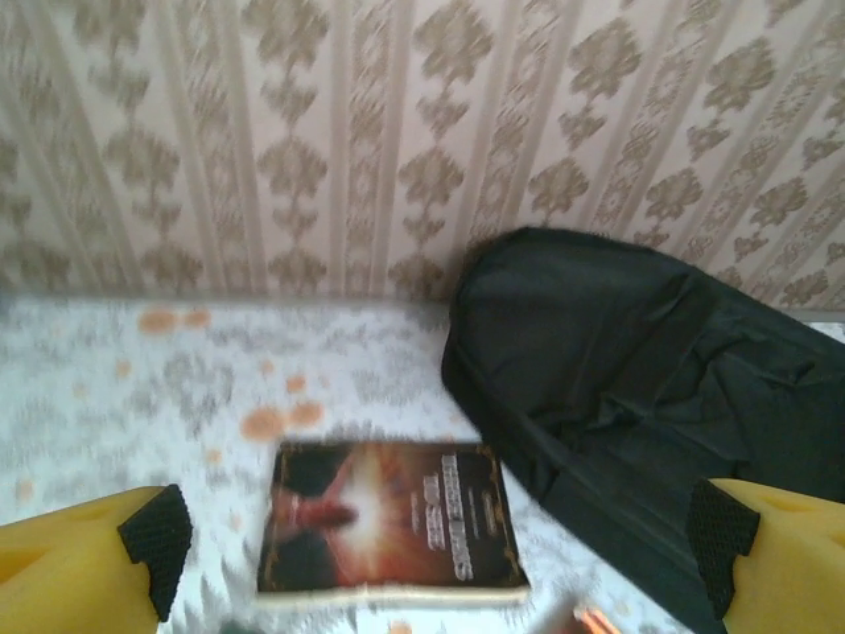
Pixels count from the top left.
<question>Check the wrist cam and decide if the hand goes up or down to aim at the book. Tell me briefly.</question>
<answer>Down in the wrist-cam view.</answer>
<question>Whether the book is to the gripper's right. Answer yes or no.</question>
<answer>No.</answer>
<question>In this picture, how far from the camera is the book? Use inches. Tell me briefly.</question>
<answer>It's about 16.9 inches away.</answer>
